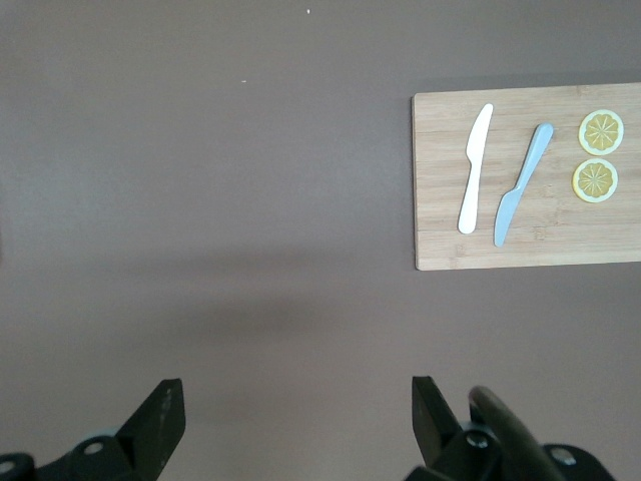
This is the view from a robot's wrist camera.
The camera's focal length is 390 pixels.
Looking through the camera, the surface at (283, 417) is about 572 mm away.
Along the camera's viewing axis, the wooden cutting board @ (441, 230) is 526 mm out.
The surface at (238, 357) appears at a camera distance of 564 mm.
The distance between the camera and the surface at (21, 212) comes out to 549 mm.
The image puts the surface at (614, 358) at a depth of 554 mm.
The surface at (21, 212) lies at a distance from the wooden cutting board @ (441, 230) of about 593 mm.
